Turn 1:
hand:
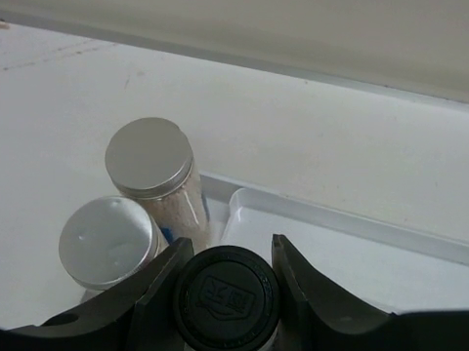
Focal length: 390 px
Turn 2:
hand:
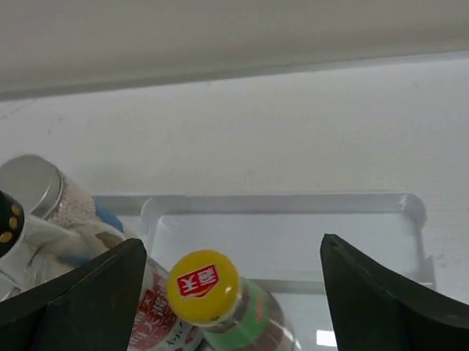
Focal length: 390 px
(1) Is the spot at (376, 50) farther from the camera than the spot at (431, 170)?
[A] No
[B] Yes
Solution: [B] Yes
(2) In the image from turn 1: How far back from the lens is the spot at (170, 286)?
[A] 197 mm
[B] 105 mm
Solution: [B] 105 mm
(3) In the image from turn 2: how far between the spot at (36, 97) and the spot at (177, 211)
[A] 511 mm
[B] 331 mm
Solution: [B] 331 mm
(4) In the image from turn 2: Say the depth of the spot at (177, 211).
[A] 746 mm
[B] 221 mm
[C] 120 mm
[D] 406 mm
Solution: [D] 406 mm
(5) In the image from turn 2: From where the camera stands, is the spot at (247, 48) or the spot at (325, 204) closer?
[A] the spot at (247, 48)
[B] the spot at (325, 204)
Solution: [B] the spot at (325, 204)
